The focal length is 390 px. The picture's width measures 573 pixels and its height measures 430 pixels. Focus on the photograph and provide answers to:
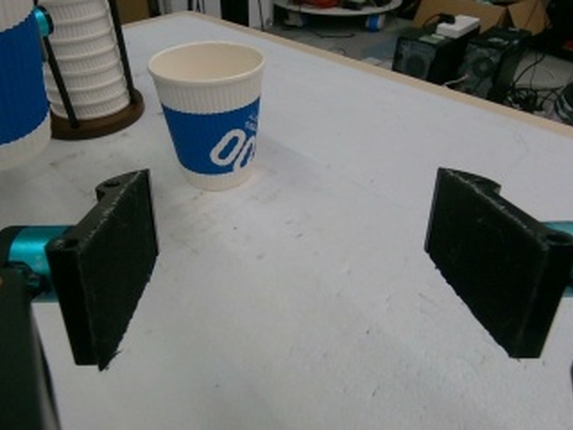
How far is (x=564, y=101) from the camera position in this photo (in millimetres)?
984

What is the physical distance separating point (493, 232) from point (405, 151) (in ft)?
0.918

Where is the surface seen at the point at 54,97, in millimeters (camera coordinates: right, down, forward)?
(-217, -110, 349)

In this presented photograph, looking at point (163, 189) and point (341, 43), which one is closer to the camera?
point (163, 189)

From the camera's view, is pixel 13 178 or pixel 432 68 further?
pixel 432 68

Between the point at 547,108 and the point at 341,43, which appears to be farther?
the point at 341,43

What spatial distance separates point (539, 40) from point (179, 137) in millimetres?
2809

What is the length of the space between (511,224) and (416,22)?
9.909 ft

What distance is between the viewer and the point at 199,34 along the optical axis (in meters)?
0.611

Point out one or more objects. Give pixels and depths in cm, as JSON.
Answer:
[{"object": "standing cup", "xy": [208, 111], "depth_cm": 25.1}]

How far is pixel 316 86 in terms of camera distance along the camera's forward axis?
0.457 metres

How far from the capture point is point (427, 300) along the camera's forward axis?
23.0 cm

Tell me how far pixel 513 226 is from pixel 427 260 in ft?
0.590

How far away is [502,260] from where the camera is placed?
3.31 inches

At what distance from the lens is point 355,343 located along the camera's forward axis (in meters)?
0.207

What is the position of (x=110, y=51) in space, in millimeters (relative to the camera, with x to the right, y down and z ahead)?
(-162, -150, 345)

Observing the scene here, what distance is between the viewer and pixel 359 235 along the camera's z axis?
26.9cm

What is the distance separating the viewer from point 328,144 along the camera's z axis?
0.359m
